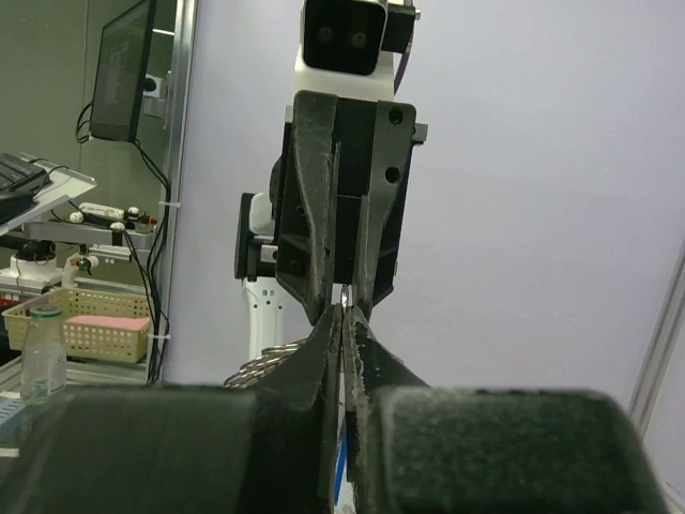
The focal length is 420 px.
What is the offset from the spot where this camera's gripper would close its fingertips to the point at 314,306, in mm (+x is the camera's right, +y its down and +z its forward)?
(-12, 0, 22)

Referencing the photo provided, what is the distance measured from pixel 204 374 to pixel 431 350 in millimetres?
468

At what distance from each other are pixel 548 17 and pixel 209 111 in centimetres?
63.1

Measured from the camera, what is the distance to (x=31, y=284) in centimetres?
117.3

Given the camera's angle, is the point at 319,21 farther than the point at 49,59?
No

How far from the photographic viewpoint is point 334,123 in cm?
21.2

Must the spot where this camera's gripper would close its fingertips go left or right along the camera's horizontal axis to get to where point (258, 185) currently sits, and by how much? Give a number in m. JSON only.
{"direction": "left", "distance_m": 0.162}

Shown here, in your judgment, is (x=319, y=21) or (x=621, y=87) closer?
(x=319, y=21)

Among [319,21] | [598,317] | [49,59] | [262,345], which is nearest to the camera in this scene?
[319,21]

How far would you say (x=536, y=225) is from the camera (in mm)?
818

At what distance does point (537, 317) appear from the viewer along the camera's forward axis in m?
0.86

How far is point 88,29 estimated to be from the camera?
2240mm

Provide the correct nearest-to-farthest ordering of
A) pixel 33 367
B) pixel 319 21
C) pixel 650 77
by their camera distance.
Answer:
pixel 319 21 < pixel 33 367 < pixel 650 77

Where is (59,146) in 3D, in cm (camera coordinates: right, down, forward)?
(-163.3, -65.9, 235.8)

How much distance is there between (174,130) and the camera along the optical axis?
0.74m

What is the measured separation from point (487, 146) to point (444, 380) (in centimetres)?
47.9

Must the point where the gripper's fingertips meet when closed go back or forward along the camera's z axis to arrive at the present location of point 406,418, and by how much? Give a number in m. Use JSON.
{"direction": "back", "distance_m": 0.116}

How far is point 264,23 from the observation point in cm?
72.0

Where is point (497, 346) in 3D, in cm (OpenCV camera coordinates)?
(31.3, 17.5, 86.6)

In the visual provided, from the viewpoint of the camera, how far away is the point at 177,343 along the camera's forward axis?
0.84m

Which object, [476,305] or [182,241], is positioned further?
[476,305]

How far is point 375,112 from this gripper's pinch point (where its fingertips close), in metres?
0.12

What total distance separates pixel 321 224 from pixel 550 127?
2.462ft

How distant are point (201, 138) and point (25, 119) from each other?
2.31 meters

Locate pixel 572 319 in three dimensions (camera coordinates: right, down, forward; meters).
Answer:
(0.467, 0.119, 0.860)

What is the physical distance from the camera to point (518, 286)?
2.762ft

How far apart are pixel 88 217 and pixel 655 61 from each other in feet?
6.45
